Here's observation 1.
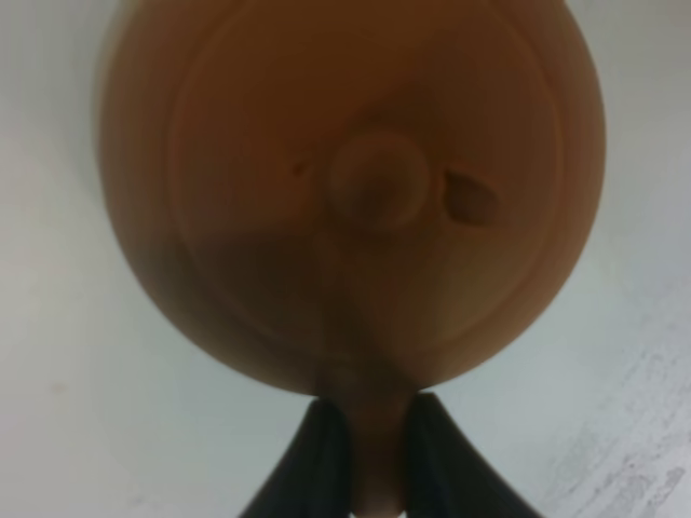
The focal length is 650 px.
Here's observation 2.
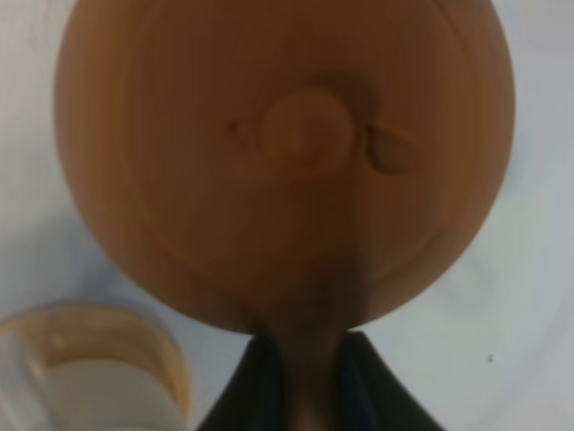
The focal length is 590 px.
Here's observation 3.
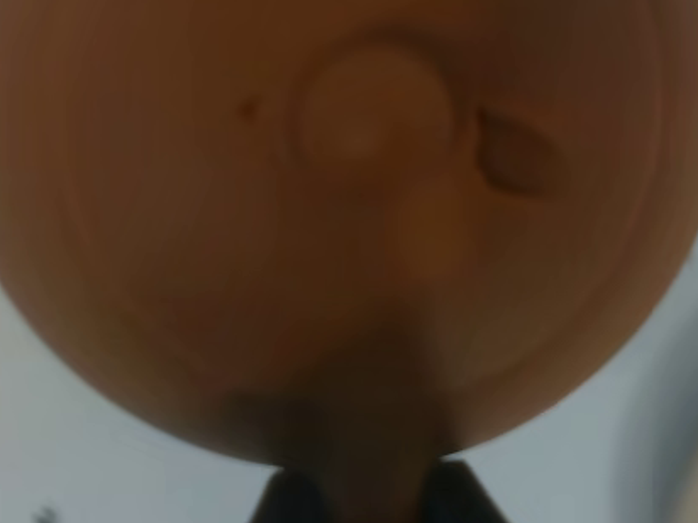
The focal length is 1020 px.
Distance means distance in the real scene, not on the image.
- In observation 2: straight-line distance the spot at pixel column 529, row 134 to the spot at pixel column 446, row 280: 7 cm.
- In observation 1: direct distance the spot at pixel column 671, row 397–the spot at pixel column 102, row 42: 20 cm.
